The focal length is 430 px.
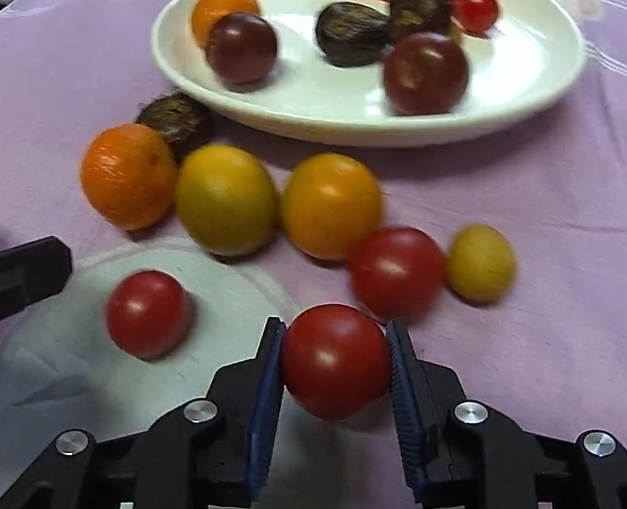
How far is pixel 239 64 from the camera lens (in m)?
0.195

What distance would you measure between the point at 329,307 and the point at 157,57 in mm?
158

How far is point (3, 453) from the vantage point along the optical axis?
12.2 cm

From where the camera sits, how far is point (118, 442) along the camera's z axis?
7.5 centimetres

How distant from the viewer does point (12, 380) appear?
0.140m

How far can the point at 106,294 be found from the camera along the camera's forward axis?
0.160 meters

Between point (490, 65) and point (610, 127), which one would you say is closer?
point (610, 127)

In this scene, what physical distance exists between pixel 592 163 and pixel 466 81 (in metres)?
0.080

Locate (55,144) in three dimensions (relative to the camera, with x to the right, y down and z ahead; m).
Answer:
(-0.153, -0.061, 0.217)

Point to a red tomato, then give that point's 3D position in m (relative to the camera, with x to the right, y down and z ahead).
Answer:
[334,361], at (0.005, 0.026, 0.104)

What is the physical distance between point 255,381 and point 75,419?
0.090m

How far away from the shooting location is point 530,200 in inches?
6.70

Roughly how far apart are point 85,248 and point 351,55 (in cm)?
16.5

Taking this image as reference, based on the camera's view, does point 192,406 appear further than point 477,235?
No

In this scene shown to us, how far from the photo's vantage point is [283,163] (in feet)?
0.626

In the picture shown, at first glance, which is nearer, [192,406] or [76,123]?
[192,406]

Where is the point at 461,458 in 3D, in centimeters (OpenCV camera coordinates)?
(2.7, 3.8, 7.0)

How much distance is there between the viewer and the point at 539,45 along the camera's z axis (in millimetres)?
216
